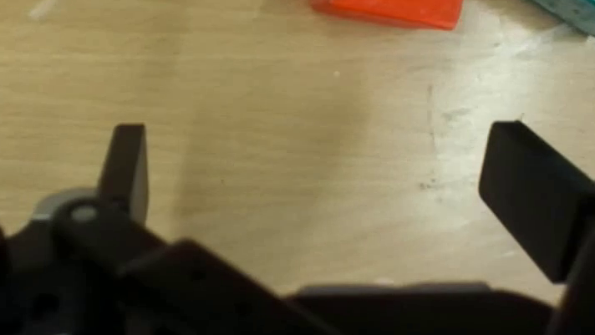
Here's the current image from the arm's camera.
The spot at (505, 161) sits 16.1 centimeters from the camera.
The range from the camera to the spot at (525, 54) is 20.6 centimeters.
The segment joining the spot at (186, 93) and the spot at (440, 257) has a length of 10.0 centimeters.
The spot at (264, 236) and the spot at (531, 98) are 9.8 centimeters apart.
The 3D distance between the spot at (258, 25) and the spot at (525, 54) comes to 8.8 centimeters.
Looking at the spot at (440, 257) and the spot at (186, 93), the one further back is the spot at (440, 257).
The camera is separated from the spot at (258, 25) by 18.5 centimeters.
